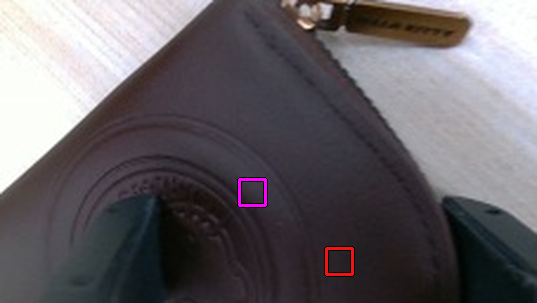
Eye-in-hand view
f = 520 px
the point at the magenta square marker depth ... 9.6 centimeters.
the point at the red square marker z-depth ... 9.2 centimeters.
